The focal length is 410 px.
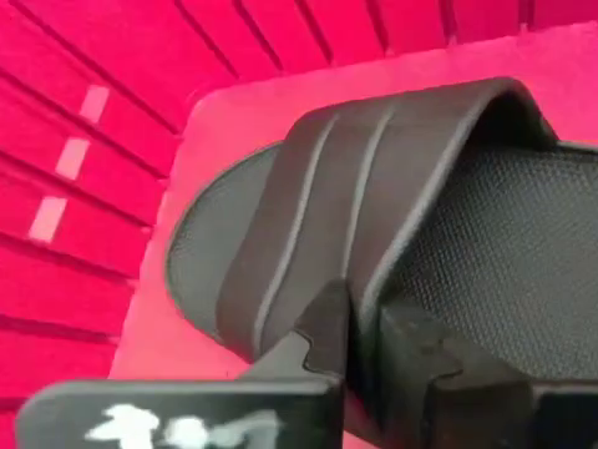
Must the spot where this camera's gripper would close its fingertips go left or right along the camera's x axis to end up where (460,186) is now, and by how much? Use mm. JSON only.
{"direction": "right", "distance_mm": 43}

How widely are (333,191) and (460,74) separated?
4.34 inches

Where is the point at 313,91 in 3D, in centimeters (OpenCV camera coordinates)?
(0.8, -7.2, 21.8)

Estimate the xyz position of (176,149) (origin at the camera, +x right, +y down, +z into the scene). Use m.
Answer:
(-0.073, -0.045, 0.241)

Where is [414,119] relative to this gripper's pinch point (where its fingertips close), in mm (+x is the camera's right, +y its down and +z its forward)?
(17, -48, 1)

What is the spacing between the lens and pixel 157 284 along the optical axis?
216 millimetres

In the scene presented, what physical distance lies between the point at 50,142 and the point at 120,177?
1.45 inches

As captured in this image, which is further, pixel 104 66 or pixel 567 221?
pixel 104 66

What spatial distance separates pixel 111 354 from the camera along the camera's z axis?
20.9cm

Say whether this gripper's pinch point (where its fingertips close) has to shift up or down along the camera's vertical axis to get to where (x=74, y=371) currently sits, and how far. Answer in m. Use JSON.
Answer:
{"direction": "down", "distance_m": 0.050}

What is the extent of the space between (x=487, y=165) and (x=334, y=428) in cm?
12.8

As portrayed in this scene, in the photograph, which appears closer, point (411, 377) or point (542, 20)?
point (411, 377)

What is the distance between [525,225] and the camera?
5.14 inches

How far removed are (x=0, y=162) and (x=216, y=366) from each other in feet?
0.400

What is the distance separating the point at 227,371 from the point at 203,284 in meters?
0.041

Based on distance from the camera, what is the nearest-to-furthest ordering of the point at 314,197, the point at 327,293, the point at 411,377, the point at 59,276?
the point at 411,377 < the point at 327,293 < the point at 314,197 < the point at 59,276

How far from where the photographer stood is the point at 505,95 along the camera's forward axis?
0.113 metres

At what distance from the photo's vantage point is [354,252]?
102 mm

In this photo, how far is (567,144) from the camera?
135 mm

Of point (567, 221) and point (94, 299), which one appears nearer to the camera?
point (567, 221)

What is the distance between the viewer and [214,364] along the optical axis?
7.33 inches

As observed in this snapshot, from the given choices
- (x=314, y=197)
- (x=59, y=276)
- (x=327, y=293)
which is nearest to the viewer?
(x=327, y=293)

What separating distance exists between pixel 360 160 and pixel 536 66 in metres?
0.114

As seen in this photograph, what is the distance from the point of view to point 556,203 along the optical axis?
0.129 m

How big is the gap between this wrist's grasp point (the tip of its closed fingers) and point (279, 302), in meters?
0.023

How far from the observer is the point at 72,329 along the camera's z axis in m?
0.193

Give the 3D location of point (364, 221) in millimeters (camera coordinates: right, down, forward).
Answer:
(17, -1, 104)
